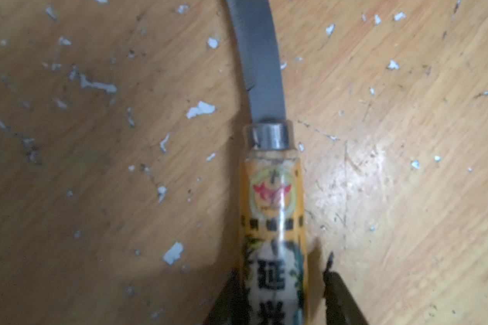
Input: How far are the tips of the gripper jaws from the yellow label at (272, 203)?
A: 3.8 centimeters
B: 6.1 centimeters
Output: A
